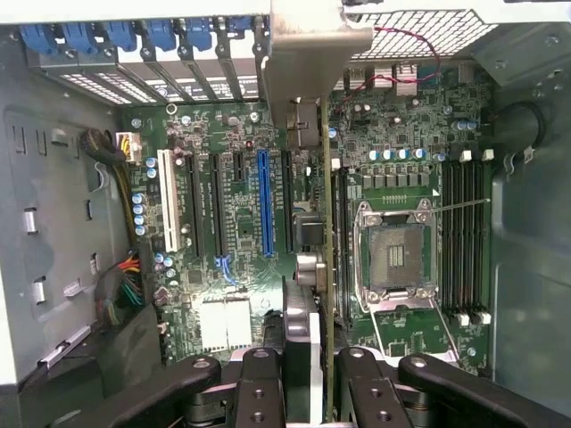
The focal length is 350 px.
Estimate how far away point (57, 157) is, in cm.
21.3
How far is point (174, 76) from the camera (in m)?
0.223
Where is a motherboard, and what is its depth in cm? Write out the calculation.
Pixel: (223, 192)
Endpoints: (136, 215), (489, 221)
Size in the image = √((489 - 136)² + (221 - 215)²) = 353 px
Physical size ≈ 31.7 cm
Depth = focal length × physical size / size in the image = 350 × 31.7 / 353 = 31.4 cm
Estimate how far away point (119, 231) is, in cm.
29.2
